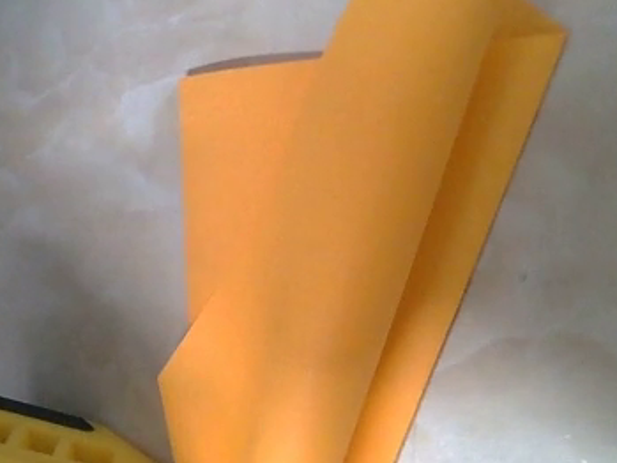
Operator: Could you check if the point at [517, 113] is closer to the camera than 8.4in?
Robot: Yes.
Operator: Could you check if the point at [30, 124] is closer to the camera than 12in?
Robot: Yes.
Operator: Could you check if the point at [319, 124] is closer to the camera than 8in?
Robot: Yes.
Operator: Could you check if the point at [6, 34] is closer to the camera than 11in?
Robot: Yes.
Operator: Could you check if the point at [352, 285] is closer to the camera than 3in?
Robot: No.
